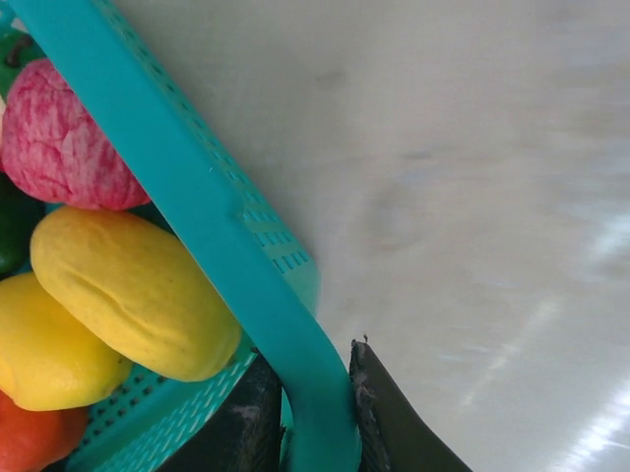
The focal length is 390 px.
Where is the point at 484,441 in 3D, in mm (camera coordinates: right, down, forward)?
(78, 94, 174)

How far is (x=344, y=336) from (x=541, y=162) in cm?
11.4

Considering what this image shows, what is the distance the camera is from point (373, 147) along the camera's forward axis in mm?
168

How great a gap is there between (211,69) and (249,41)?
0.024 m

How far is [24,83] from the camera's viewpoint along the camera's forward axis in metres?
0.147

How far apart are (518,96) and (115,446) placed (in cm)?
27.0

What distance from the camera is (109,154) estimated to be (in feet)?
0.479

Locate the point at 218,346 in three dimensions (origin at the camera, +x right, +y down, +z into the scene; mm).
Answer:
(-39, 46, 158)

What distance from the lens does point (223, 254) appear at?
0.081m

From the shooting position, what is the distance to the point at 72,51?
0.079 m

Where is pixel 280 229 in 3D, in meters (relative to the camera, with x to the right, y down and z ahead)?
(-0.015, -0.002, 0.174)

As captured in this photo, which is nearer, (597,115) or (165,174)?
(165,174)

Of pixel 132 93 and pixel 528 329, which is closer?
pixel 132 93

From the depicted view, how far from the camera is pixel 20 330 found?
0.543 ft

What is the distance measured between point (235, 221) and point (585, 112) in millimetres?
137

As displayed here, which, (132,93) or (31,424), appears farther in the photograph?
(31,424)

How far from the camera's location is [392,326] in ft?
0.587

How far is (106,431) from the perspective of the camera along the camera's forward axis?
226 mm

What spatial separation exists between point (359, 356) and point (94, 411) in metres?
0.215

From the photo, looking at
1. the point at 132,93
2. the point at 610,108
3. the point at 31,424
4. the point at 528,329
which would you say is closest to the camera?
the point at 132,93

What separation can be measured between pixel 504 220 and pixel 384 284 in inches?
2.25

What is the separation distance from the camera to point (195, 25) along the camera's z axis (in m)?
0.185

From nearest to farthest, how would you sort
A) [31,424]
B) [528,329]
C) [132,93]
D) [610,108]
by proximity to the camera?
1. [132,93]
2. [610,108]
3. [528,329]
4. [31,424]
